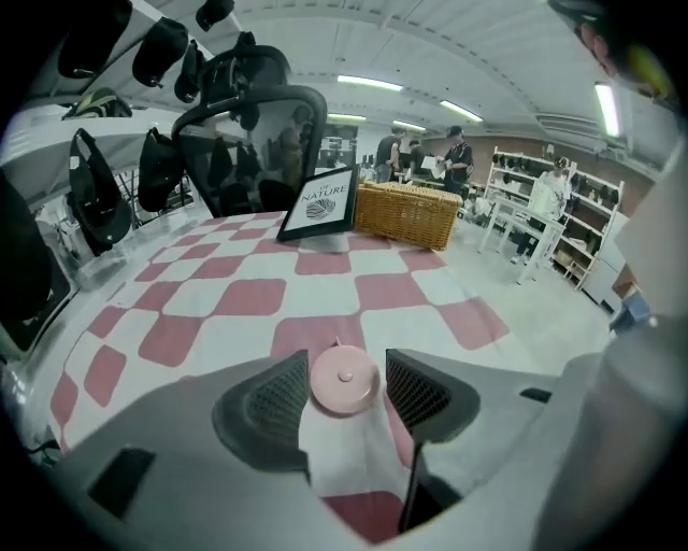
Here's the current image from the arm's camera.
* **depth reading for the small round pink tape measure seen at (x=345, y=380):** 9.9 centimetres
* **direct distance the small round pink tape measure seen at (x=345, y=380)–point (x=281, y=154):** 56.0 centimetres
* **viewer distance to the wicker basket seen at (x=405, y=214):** 28.6 centimetres
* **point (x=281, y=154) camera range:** 40.3 centimetres
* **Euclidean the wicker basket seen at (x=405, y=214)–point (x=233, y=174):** 54.3 centimetres
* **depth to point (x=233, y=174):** 42.1 centimetres
